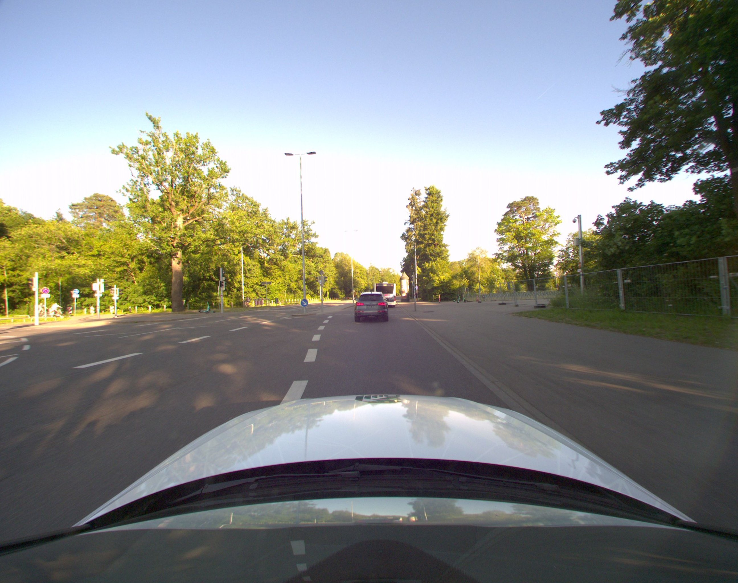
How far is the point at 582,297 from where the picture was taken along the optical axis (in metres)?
14.4

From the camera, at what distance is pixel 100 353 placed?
287 inches

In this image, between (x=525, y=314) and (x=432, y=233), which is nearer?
(x=525, y=314)

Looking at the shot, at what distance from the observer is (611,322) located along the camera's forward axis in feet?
30.5

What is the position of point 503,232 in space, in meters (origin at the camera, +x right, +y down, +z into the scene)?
(29.40, -12.95, 62.69)

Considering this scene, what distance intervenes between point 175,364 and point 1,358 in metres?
5.18

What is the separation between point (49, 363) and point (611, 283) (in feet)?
63.5

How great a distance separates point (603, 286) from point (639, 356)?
10577 mm

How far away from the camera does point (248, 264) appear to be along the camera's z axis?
53.1 m

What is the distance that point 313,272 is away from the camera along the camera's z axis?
226 feet

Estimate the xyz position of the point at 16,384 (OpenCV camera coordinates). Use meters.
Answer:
(-6.09, 1.59, 4.71)

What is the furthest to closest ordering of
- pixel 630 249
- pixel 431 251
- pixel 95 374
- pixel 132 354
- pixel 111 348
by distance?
pixel 431 251 → pixel 630 249 → pixel 111 348 → pixel 132 354 → pixel 95 374

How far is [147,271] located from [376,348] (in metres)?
47.3

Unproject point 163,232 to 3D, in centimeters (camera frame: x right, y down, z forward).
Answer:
(-1843, -499, 2414)

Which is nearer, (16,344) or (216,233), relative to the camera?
(16,344)

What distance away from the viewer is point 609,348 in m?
6.10

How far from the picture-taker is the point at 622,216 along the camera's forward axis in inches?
537

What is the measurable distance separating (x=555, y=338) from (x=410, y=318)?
9204mm

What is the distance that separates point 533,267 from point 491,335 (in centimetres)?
5847

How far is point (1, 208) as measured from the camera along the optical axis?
43.9 meters

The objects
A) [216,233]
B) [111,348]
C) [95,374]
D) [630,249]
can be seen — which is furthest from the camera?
[216,233]

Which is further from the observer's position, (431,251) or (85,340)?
(431,251)

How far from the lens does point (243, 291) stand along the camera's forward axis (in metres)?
48.6
